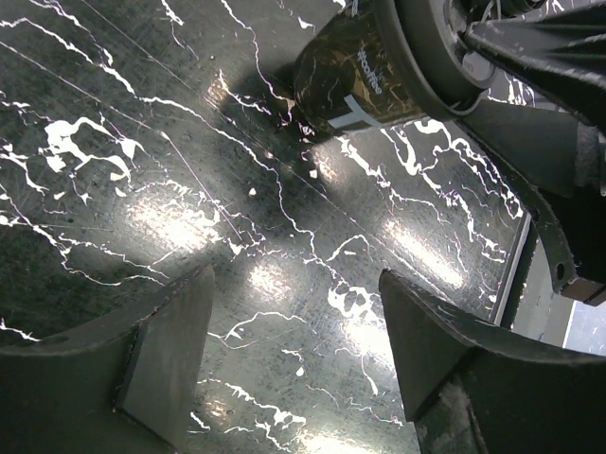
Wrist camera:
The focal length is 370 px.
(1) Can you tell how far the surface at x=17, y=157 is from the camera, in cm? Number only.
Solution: 17
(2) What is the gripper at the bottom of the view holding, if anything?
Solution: Nothing; its jaws look empty.
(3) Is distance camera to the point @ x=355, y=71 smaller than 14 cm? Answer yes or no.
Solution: no
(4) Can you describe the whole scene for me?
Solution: The view looks down on a glossy black surface with white veins and several bright reflections of light. Two dark gripper jaws reach in from the bottom edge, with nothing visible between them. At the upper right, a dark cylindrical container with some lettering on its side is tilted beside other black mechanical-looking parts.
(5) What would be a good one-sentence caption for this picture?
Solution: A dark cylindrical container is tilted above a black surface with white marble-like veins.
